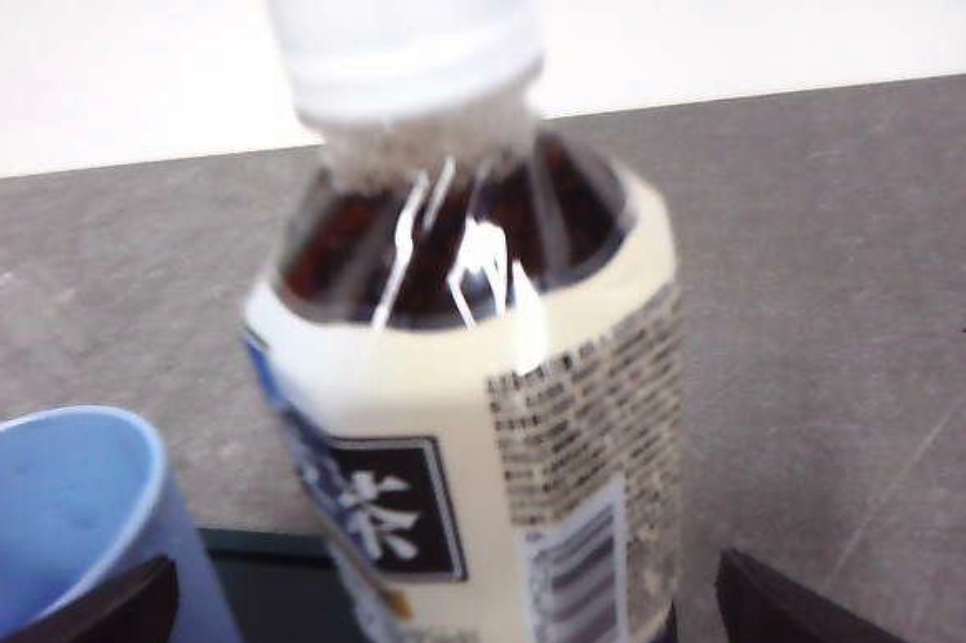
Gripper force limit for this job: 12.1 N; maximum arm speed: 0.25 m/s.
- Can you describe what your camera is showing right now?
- A bottle of dark drink with a white cap and a cream label stands between my dark gripper fingers on a grey surface, with a blue cup to the left.
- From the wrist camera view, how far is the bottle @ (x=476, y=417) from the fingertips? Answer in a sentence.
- I'd put it at 2.2 inches.
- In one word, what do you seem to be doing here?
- Grasping
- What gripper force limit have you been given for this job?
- The gripper force limit for this job is 12.1 N.
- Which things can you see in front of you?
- A bottle, a blue cup, a dark flat object, a grey surface and gripper fingers.
